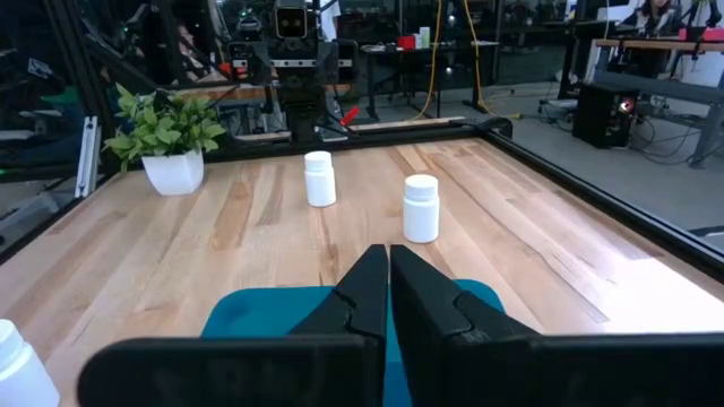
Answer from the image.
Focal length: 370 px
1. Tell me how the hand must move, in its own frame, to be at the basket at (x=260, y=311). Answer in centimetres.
left 7.8 cm, down 10.4 cm, forward 11.4 cm
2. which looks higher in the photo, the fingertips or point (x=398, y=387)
the fingertips
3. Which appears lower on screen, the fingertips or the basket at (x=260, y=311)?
the basket at (x=260, y=311)
